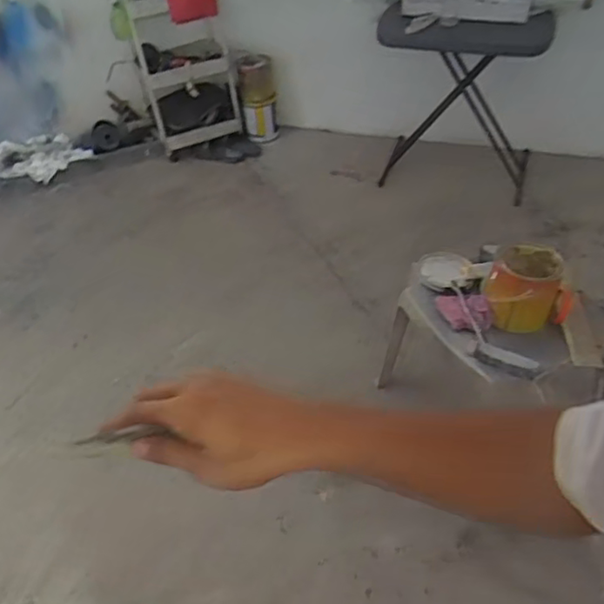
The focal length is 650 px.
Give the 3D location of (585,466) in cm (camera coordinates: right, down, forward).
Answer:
(19.4, 11.2, 45.1)

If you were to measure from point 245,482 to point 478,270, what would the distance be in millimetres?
1398

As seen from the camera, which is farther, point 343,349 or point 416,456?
point 343,349

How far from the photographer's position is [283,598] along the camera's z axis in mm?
1652

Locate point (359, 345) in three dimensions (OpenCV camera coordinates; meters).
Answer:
(0.188, 0.142, 2.154)

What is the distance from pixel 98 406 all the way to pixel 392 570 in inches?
42.29

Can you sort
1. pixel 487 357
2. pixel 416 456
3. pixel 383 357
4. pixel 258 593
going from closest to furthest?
pixel 416 456 < pixel 487 357 < pixel 258 593 < pixel 383 357

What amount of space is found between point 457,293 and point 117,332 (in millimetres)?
1225

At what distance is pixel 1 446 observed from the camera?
191.5cm

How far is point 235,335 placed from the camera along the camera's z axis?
2.282 m

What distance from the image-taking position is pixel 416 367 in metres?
2.087

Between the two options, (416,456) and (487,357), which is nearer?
(416,456)

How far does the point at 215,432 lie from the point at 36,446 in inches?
67.07

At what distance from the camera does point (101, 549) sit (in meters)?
1.715

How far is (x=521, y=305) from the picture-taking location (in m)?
1.594

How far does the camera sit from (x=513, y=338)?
1553 mm

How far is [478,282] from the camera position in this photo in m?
1.713

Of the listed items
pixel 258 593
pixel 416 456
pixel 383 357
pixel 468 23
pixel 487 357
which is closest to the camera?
pixel 416 456

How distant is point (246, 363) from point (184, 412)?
1.739 meters

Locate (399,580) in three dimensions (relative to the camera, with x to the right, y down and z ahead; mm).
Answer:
(242, 691, 1626)

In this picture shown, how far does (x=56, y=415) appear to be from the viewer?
2078 mm

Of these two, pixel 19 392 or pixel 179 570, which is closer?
pixel 179 570

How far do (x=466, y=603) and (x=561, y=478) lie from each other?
130.3cm
